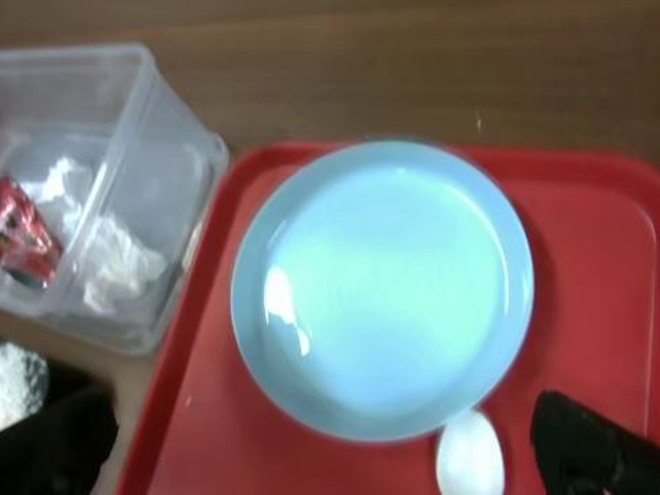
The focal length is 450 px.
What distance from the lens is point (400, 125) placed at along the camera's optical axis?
328 millimetres

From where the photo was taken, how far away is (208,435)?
292 millimetres

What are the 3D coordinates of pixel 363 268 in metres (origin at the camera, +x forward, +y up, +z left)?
(0.294, -0.014, -0.022)

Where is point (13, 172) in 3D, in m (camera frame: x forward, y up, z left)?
(0.461, 0.079, 0.336)

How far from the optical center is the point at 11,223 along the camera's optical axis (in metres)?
0.365

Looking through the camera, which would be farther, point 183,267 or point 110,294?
point 183,267

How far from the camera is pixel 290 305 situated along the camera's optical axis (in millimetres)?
301

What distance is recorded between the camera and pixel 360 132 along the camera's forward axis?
1.106ft

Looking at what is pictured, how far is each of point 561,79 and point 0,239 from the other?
44.2 cm

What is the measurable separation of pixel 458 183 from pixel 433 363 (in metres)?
0.113

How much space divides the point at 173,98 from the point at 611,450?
0.318m

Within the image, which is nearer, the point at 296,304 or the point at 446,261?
the point at 446,261

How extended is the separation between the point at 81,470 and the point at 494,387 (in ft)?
0.644

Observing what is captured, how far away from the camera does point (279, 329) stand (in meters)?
0.298

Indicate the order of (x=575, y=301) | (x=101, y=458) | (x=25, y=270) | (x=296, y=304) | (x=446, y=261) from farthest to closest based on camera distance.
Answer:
(x=25, y=270), (x=296, y=304), (x=446, y=261), (x=575, y=301), (x=101, y=458)

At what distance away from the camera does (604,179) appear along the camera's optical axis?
0.263 m

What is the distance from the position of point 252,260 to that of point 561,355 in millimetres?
198

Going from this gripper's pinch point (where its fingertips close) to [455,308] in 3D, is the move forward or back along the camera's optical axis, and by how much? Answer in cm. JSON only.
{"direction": "forward", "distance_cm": 17.1}

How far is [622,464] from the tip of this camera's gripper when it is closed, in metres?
0.054

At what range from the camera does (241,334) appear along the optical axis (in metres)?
0.286

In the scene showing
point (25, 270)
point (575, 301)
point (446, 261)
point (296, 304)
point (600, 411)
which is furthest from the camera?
point (25, 270)

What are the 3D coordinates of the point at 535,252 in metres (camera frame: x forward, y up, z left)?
(0.264, -0.003, -0.121)

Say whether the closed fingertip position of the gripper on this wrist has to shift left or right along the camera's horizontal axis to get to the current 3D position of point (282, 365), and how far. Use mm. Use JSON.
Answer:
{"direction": "left", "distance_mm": 28}

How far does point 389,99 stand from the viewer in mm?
339

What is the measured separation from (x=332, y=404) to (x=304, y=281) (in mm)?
83

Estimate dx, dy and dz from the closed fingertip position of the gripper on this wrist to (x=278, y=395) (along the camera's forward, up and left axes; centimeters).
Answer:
(17.2, -5.4, 2.9)

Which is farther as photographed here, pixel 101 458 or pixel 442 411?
pixel 442 411
